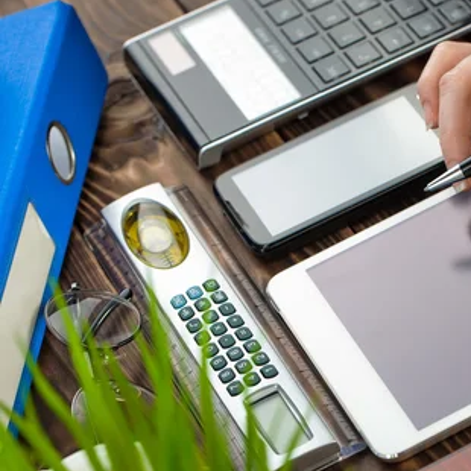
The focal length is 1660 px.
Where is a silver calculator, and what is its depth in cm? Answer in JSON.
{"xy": [221, 330], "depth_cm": 61.9}
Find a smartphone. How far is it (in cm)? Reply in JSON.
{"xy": [331, 173], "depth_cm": 66.1}
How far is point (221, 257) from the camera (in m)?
0.641
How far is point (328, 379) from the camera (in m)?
0.610
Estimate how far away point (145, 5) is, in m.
0.732
